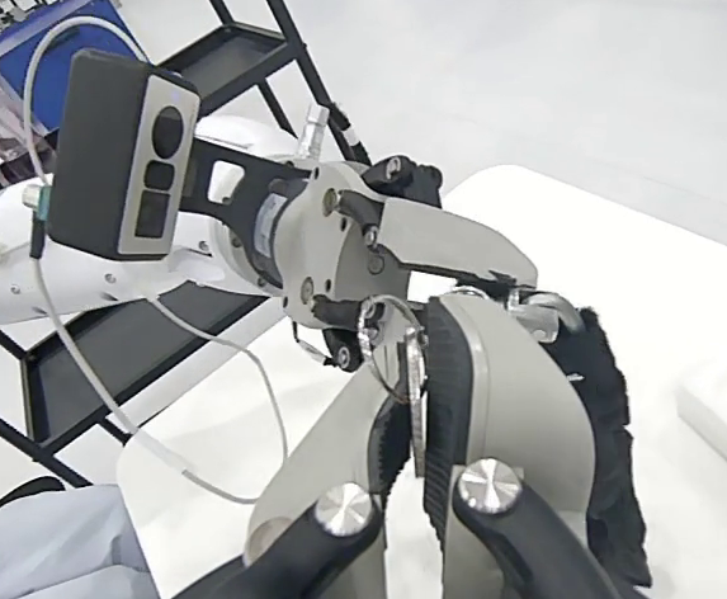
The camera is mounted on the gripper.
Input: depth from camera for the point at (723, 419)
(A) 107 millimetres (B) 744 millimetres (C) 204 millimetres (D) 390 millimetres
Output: D
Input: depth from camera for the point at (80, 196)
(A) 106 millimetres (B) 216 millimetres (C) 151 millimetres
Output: B
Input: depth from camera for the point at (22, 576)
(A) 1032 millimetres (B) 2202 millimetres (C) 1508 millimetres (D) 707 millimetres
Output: D
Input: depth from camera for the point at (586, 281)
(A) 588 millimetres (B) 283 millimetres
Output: A
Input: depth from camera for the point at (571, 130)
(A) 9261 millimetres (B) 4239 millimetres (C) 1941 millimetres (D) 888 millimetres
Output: C
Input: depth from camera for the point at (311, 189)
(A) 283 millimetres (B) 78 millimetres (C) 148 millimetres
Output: A
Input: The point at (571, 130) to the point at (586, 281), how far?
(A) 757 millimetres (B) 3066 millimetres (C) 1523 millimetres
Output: C
